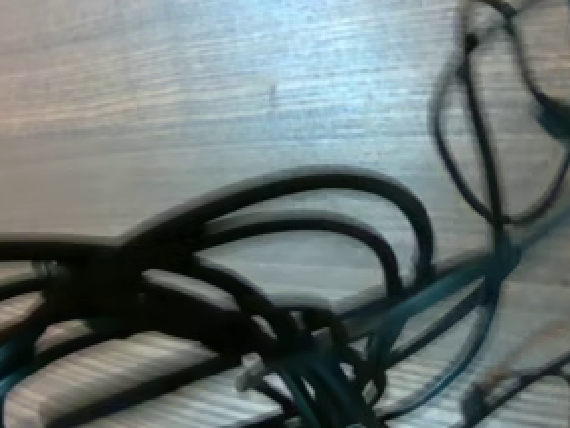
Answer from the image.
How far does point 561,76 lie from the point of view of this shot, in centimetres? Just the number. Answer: 24.1
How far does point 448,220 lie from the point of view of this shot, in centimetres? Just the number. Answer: 28.2
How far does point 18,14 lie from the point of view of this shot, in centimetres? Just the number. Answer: 43.8
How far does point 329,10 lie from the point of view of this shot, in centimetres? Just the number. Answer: 29.9
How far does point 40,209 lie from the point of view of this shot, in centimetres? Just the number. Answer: 47.0
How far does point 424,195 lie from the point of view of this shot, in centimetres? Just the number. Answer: 28.8
